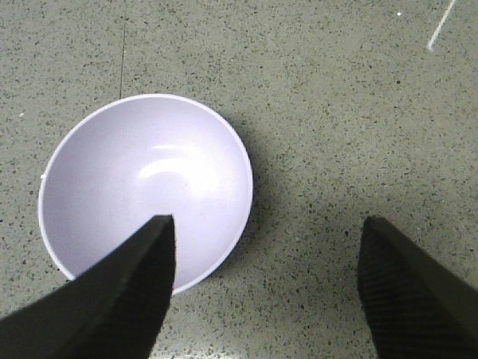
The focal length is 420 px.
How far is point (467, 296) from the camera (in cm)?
7.9
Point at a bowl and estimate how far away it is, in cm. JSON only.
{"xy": [144, 177], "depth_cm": 31.4}
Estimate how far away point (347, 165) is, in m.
0.33
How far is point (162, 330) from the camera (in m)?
0.29
